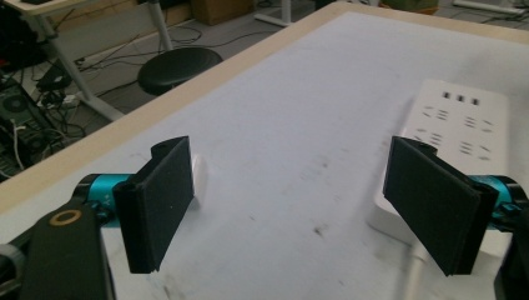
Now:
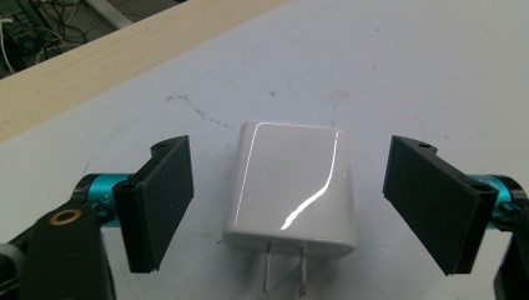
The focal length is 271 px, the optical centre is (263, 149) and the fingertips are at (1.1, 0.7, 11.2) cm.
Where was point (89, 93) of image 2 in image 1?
[89, 160]
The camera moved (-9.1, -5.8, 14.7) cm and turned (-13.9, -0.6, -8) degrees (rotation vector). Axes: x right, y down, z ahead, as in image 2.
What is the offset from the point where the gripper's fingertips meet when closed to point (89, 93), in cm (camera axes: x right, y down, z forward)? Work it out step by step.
Same point in image 1: (89, 160)
Lens distortion: small
Without the rotation = (89, 160) rotated by (13.9, 0.6, 8) degrees = (93, 69)
Disparity in y = 69 − 93 = -24 px
Pixels from centre = 69 − 149 = -80 px
Depth = (focal length × move down − pixels from centre × move ahead) ÷ disparity = (271 × (-5.8) − (-80) × 14.7) ÷ (-24) = (-1571.8 − (-1176)) ÷ (-24) = -395.8 ÷ (-24) = 16.5 cm
Right of the camera = (x − centre x) × depth ÷ focal length = (89 − 263) × 16.5 ÷ 271 = -10.6 cm
Down from the camera = (y − centre y) × depth ÷ focal length = (93 − 149) × 16.5 ÷ 271 = -3.4 cm
Offset = (right, down, depth) − fingertips = (-10.6, -3.4, 16.5) − (1.1, 0.7, 11.2) = (-11.7, -4.1, 5.3) cm
Would closing now pinch that exact spot? no
